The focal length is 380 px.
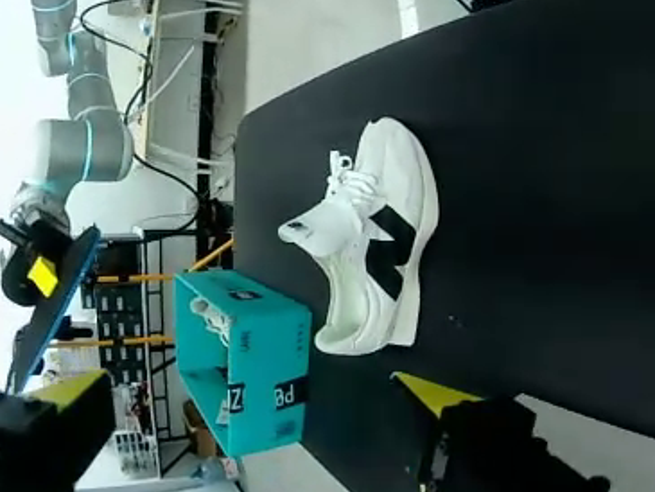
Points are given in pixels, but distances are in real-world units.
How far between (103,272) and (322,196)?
2542 millimetres

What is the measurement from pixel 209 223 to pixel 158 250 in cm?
87.7

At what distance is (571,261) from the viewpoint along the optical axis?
0.30 m

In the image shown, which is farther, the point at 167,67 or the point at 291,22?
the point at 167,67

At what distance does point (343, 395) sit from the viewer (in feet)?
1.95

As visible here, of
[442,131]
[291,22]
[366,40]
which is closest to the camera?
[442,131]

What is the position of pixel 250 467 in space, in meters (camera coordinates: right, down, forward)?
(-0.573, 1.908, 2.803)

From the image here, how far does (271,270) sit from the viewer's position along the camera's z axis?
0.79 metres

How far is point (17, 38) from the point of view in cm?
213.0

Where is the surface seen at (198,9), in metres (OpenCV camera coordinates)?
(-1.012, -2.069, 2.684)

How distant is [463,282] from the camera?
408 mm

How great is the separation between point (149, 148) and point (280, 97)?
101.25 inches

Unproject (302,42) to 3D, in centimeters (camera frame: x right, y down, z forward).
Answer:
(-10.0, -121.7, 203.9)

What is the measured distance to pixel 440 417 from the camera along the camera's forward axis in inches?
3.09

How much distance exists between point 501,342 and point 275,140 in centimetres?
58.5

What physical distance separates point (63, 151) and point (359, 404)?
600 millimetres

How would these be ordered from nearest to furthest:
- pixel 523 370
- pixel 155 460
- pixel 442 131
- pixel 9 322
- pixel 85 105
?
pixel 523 370
pixel 442 131
pixel 85 105
pixel 9 322
pixel 155 460

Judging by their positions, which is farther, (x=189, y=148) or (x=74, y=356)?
(x=189, y=148)

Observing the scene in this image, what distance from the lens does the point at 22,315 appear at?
2.49m

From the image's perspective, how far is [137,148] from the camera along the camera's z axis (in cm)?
266.5

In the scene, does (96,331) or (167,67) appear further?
(167,67)

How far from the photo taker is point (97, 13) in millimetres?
2548

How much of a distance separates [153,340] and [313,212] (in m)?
2.75
